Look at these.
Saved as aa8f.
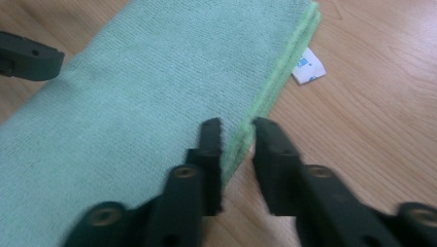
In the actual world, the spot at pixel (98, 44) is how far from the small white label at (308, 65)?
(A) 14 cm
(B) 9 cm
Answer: A
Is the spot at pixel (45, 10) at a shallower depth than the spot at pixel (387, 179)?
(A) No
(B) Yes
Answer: A
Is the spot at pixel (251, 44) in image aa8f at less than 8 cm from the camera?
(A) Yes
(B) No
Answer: B
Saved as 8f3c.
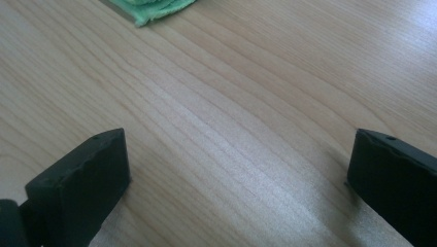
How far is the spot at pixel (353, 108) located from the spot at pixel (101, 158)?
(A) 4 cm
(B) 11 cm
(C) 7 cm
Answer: B
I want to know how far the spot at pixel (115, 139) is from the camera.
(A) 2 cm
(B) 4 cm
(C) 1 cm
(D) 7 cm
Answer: D
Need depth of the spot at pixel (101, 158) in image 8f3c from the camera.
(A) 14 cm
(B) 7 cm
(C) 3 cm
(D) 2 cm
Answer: B
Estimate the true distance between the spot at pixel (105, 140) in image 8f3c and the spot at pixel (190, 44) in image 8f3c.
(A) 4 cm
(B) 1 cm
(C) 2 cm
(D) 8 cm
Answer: D
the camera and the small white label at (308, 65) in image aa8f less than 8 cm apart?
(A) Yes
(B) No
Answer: B
